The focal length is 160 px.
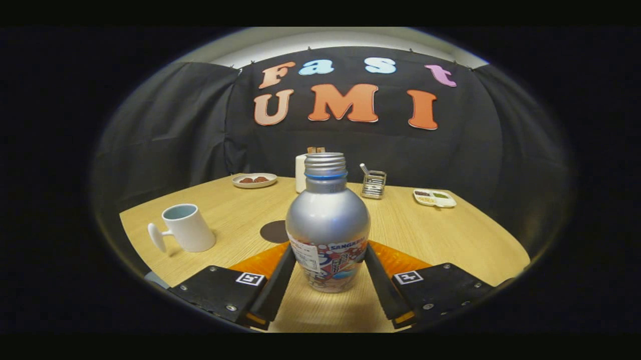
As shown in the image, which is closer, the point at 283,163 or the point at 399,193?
the point at 399,193

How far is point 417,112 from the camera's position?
0.640 metres

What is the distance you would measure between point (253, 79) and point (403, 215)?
3.946ft

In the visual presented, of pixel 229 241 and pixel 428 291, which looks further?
pixel 229 241

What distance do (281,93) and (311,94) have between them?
19.2cm

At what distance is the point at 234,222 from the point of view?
0.344 m

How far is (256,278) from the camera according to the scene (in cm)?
7.4

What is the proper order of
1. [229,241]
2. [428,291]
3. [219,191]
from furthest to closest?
1. [219,191]
2. [229,241]
3. [428,291]

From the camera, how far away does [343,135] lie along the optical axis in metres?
0.781

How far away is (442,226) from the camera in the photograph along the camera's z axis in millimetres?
336

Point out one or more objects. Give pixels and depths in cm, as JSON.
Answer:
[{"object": "wooden table", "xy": [450, 235], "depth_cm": 29.0}, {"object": "silver bottle", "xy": [327, 224], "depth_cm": 10.1}]

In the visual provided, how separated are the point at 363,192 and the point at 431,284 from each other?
516 millimetres

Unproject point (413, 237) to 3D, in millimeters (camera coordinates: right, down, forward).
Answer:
(195, 128, 308)

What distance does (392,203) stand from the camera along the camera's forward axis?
0.509 metres

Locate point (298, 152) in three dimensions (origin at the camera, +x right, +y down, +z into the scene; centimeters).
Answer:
(-14.8, -21.6, 87.0)

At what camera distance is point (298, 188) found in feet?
1.954

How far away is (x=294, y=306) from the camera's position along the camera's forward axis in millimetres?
139

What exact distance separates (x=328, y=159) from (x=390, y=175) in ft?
2.489
